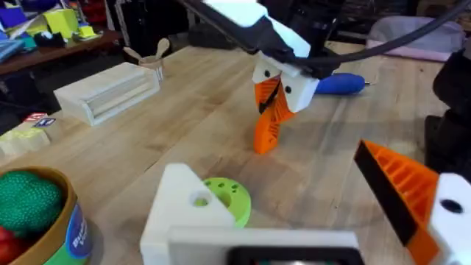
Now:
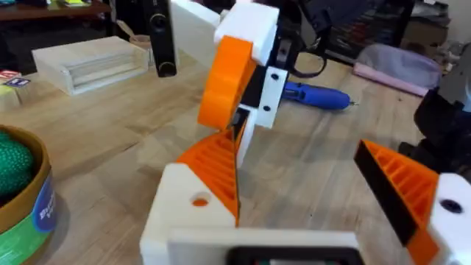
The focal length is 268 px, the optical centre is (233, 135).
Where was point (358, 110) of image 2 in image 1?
[376, 89]
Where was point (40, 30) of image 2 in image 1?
[65, 67]
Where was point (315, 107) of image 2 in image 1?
[330, 95]
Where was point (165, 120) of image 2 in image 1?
[181, 134]
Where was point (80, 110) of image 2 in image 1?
[102, 138]
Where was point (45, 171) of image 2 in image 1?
[71, 203]
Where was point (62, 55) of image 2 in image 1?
[80, 90]
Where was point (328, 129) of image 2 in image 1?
[346, 115]
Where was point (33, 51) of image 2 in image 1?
[55, 91]
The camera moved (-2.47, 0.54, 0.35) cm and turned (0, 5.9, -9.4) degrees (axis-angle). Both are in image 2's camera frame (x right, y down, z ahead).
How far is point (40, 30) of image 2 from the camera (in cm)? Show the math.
In image 1: (65, 67)
Lens distortion: small
With the camera's turn undone = (65, 67) rotated by (0, -5.9, 9.4) degrees = (39, 31)
Shift in x = 39 - 40 = -1 px, too small to triangulate
Depth ≈ 266.5 cm
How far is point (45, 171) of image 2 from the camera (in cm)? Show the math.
In image 1: (71, 203)
Lens distortion: small
With the camera's turn undone = (71, 203) rotated by (0, -5.9, 9.4) degrees = (21, 176)
Shift in x = 21 - 45 = -24 px
Pixels from centre = 21 - 233 = -212 px
Depth = (focal length * move right - pixels from centre * move ahead) / shift = (268 * (-2.47) - (-212) * 0.35) / (-24) = (-661.96 - (-74.2)) / (-24) = -587.76 / (-24) = 24.5 cm
